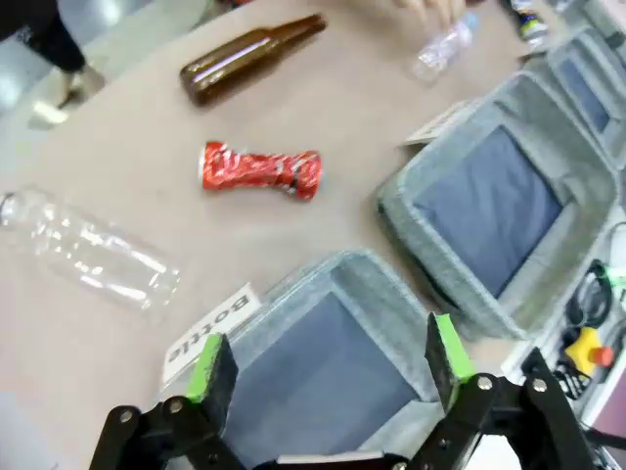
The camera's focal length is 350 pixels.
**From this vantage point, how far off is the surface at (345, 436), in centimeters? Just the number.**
35

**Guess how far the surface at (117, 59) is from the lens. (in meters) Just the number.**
1.17

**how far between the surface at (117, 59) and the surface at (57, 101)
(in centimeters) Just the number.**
31

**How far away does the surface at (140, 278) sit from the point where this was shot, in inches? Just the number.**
14

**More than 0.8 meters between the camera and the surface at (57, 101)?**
Yes.

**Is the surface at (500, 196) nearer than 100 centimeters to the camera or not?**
Yes.

